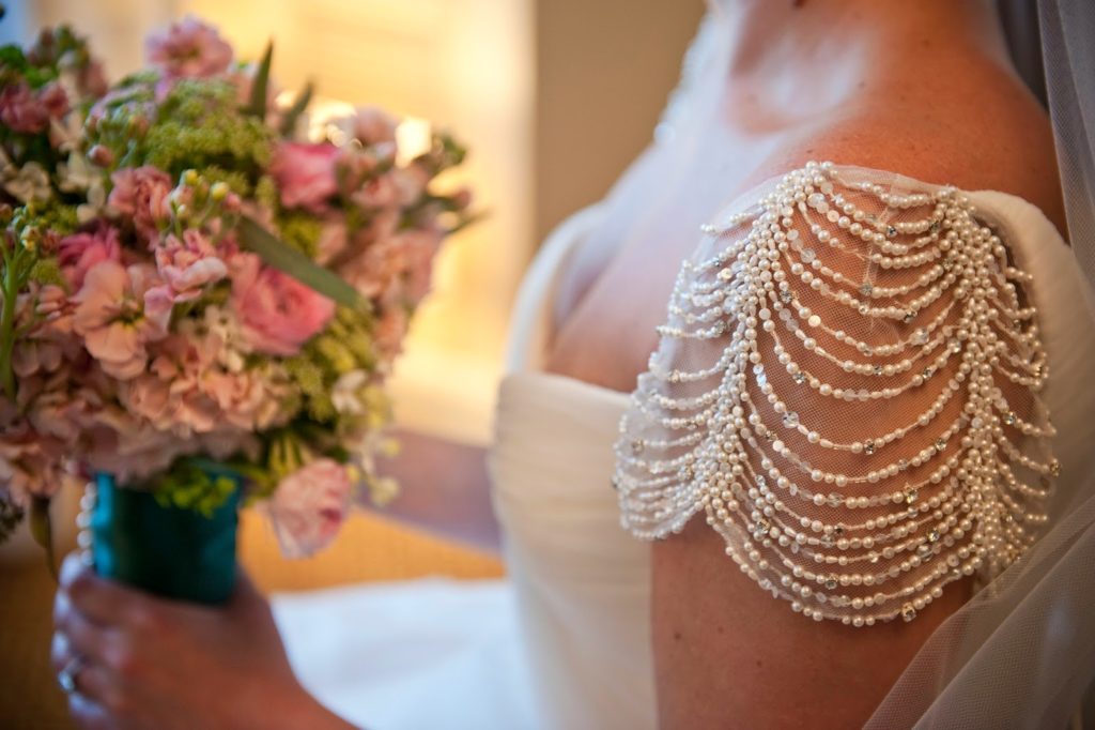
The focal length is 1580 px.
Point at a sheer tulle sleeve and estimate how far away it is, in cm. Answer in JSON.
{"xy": [847, 397], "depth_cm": 58.6}
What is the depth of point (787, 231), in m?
0.593
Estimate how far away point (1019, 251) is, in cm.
61.6
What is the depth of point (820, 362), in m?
0.588
